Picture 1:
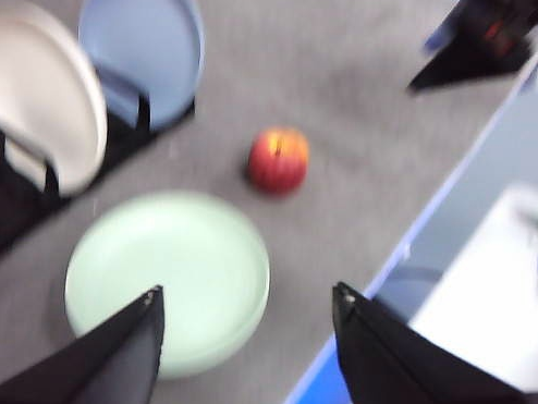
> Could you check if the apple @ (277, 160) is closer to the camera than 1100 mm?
Yes.
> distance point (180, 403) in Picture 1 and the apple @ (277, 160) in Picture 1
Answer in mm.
268
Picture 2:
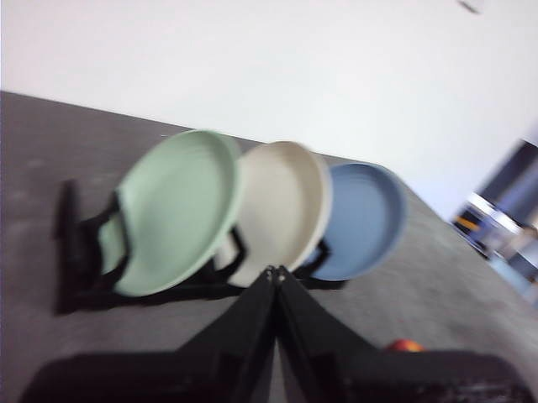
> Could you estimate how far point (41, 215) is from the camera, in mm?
455
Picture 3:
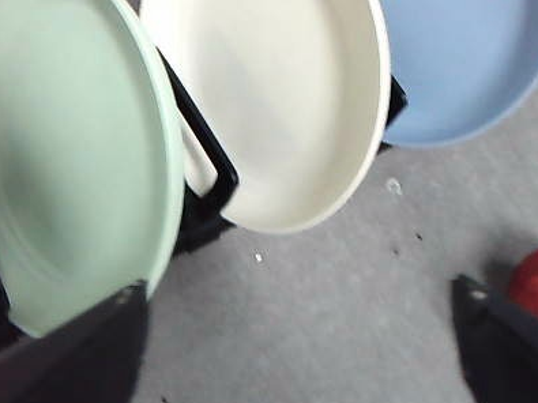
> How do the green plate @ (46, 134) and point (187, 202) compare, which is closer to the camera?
green plate @ (46, 134)
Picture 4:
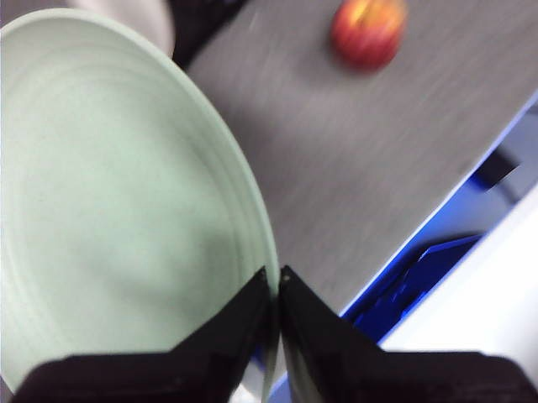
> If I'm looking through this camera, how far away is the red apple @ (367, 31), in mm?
392
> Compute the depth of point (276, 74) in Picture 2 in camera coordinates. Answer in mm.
813
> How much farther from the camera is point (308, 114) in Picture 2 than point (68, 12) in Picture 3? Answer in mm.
602
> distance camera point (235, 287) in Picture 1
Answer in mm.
507
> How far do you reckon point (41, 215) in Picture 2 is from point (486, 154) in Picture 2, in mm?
1409
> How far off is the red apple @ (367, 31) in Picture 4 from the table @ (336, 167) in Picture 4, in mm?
141
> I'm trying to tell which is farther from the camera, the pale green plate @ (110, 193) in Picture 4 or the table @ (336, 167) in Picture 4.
table
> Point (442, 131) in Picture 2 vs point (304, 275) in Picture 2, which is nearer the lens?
point (304, 275) in Picture 2
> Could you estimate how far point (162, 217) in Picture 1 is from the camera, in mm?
542
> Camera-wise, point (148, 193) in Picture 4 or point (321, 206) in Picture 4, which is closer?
point (148, 193) in Picture 4
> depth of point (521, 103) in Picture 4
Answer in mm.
400
